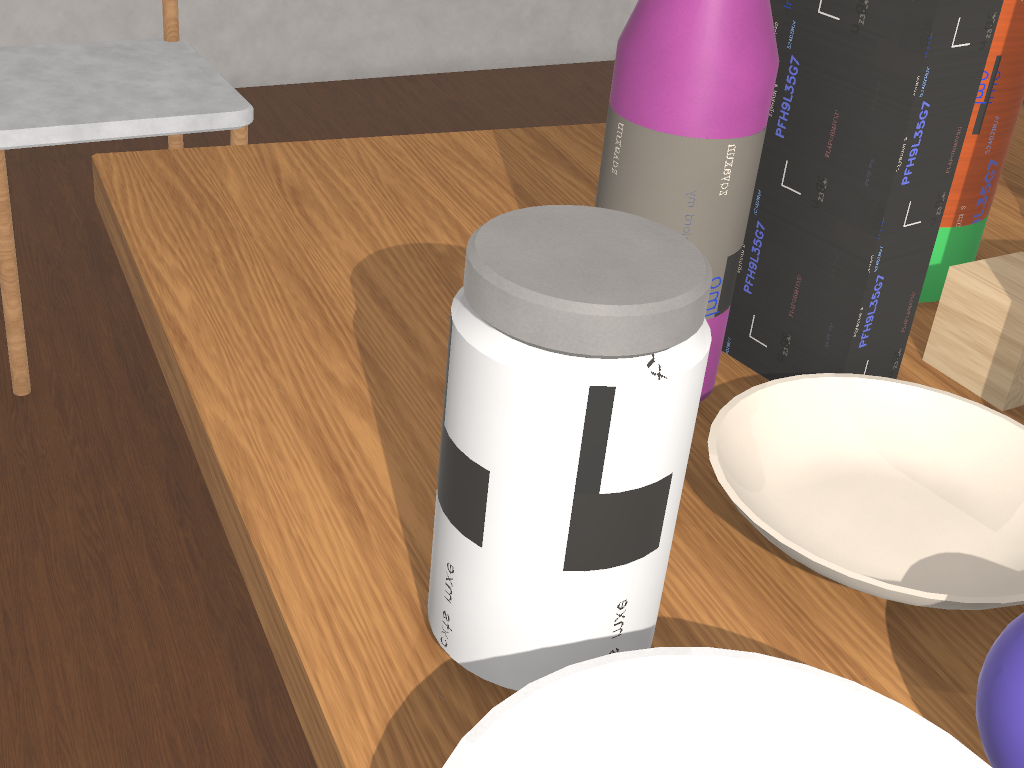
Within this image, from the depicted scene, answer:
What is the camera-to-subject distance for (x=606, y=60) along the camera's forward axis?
13.553 ft

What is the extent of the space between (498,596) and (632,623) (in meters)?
0.041

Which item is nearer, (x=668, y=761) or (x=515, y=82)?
(x=668, y=761)

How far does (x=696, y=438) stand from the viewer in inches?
20.05

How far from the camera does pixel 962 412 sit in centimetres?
50.3

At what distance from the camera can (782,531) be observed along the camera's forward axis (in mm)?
451

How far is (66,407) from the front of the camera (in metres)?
2.142

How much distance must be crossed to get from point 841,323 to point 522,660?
0.219 meters

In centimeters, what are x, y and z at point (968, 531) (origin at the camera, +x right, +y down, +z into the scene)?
(16.3, 5.3, 46.5)

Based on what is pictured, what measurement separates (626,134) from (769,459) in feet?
0.432

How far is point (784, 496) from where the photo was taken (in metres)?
0.473

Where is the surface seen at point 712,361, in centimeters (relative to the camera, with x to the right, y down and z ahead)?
(8.1, -0.9, 52.7)

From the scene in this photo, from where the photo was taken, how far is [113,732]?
1.552m

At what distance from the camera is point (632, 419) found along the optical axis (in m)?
0.327

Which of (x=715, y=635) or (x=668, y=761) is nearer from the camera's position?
(x=668, y=761)

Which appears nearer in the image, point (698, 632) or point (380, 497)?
point (698, 632)

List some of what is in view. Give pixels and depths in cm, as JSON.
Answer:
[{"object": "bowl", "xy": [881, 485], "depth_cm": 48.5}]

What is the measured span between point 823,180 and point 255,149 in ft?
1.149
